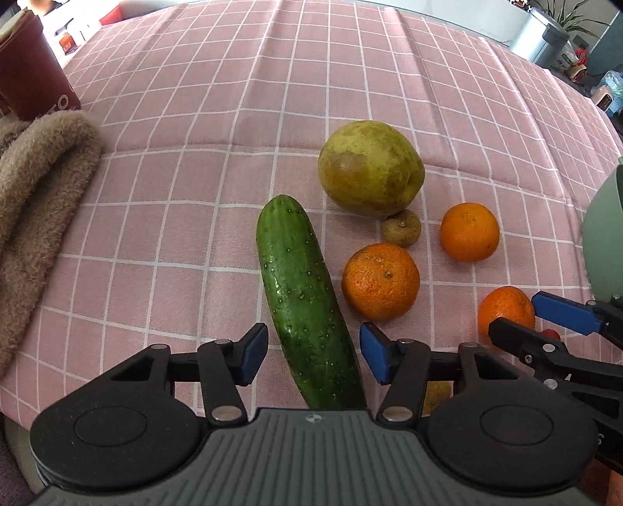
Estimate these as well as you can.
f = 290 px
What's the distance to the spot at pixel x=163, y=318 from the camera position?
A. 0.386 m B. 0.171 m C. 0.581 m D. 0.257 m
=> B.
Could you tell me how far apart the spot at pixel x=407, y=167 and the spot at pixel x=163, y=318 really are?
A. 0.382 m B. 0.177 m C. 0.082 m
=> B.
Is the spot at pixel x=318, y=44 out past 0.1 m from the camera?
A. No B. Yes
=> B.
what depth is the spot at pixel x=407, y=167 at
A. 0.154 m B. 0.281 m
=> A.
